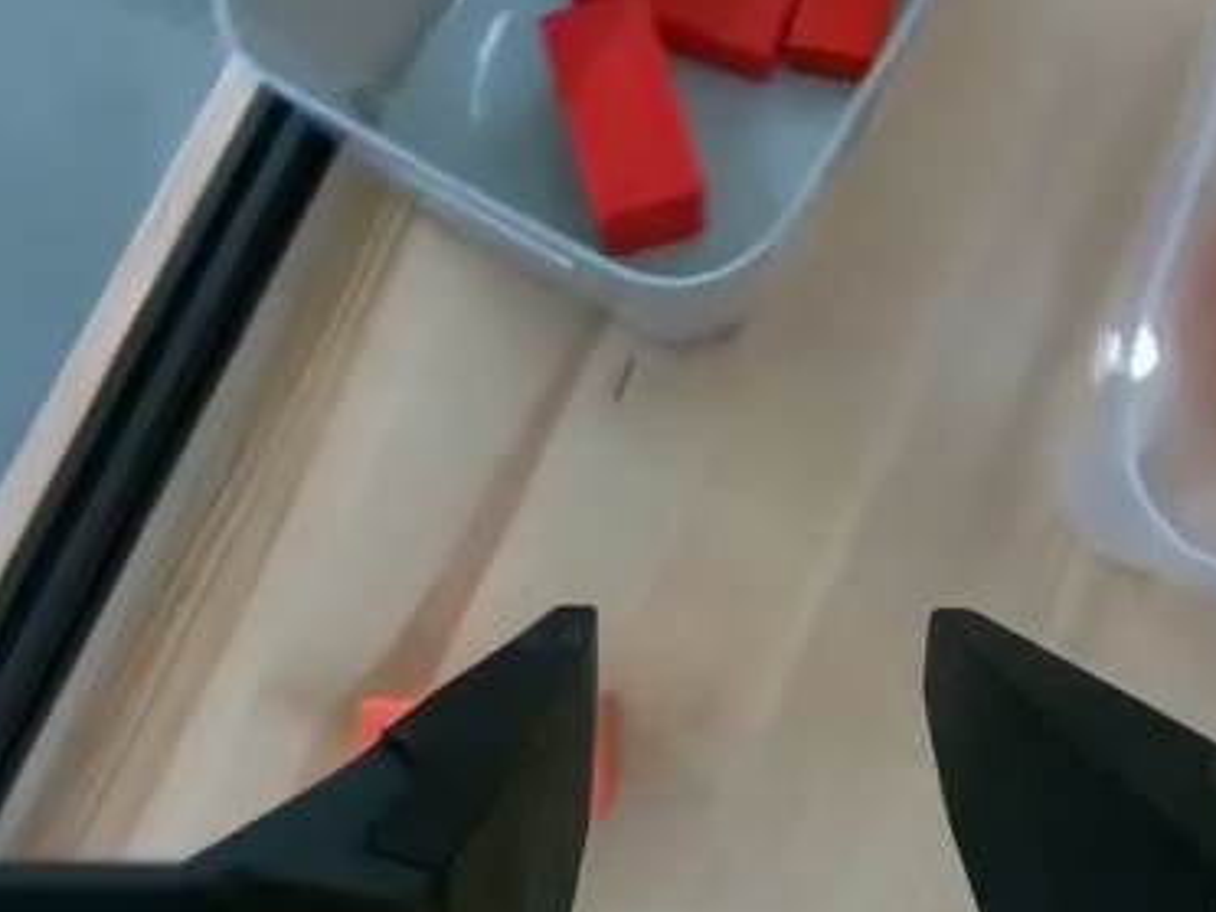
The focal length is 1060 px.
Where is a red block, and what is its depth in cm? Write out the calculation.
Position in the image: (622, 109)
Edges: (589, 5), (662, 243)
Span in pixels = √((662 − 589)² + (243 − 5)²) = 249 px
True span ≈ 6.5 cm
Distance = focal length × true span / span in pixels = 1060 × 6.5 / 249 = 27.7 cm
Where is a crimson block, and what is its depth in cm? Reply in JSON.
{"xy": [841, 4], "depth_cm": 28.9}
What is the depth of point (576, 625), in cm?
10.1
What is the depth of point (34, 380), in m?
1.143
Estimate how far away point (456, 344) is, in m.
0.301
